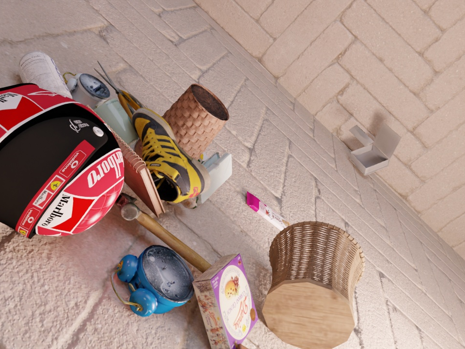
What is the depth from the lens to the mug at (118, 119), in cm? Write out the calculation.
Edge pixels: (99, 104), (136, 142)
Actual size parallel to the image plane ≈ 12.1 cm
Apparent size = √((136 - 99)² + (142 - 104)²) = 53 px
Focal length ≈ 440 px
Distance = focal length × actual size / apparent size = 440 × 12.1 / 53 = 100.5 cm
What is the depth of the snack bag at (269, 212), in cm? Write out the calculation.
Edge pixels: (246, 195), (287, 226)
Actual size parallel to the image plane ≈ 15.7 cm
Apparent size = √((287 - 246)² + (226 - 195)²) = 51 px
Distance = focal length × actual size / apparent size = 440 × 15.7 / 51 = 135.5 cm
